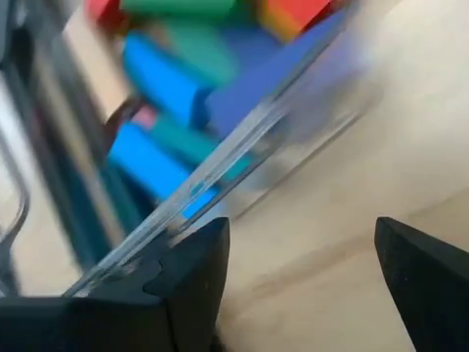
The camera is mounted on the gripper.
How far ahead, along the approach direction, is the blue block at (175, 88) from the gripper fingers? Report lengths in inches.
3.5

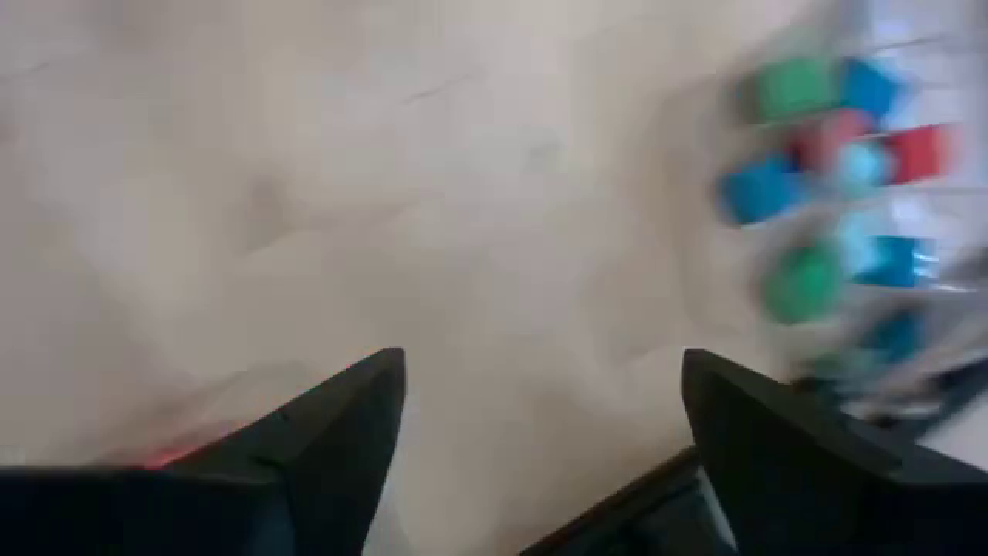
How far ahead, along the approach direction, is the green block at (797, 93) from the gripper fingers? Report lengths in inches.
7.2

